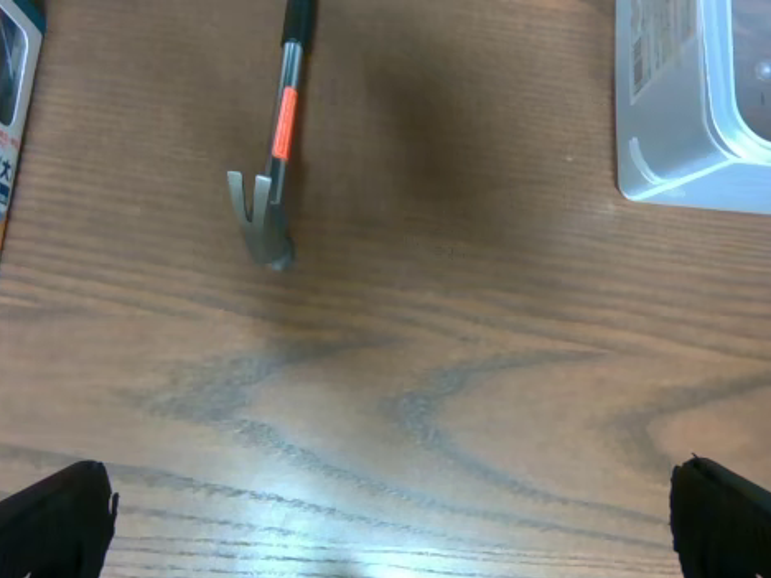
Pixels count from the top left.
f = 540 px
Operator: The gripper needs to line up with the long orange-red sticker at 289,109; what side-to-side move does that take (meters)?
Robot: 0.052 m to the left
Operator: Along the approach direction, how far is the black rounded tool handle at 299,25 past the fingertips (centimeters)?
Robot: 21.4 cm
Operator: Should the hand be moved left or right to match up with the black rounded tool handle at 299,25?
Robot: left
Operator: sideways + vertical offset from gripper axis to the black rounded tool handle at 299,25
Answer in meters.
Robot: 0.051 m to the left; 0.077 m up
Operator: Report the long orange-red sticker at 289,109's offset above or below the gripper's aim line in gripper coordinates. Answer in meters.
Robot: 0.043 m up
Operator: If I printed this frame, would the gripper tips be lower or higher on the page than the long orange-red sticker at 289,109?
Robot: lower
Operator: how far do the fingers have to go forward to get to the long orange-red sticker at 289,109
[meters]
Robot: 0.180 m
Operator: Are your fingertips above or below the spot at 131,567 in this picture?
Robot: above
